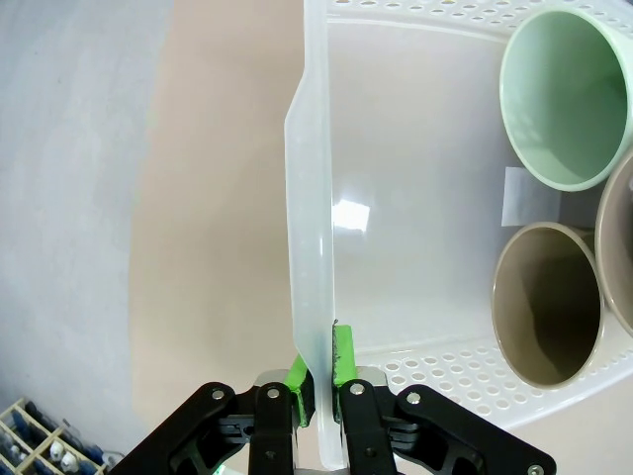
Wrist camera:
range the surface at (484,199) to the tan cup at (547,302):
0.077 m
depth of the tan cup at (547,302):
0.186 m
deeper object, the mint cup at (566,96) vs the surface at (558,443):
The surface at (558,443)
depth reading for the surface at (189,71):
0.249 m
